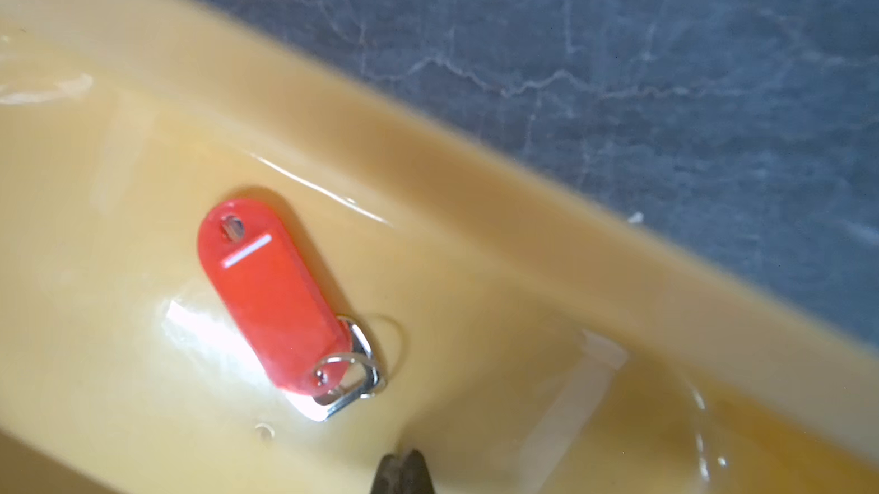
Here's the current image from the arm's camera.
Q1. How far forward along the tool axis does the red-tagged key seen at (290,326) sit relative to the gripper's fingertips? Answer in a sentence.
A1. The axial distance from the jaws to the red-tagged key seen at (290,326) is 1.1 cm.

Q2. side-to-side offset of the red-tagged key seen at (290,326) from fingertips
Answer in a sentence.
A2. Measured sideways from the fingers, the position of the red-tagged key seen at (290,326) is 2.8 cm to the left.

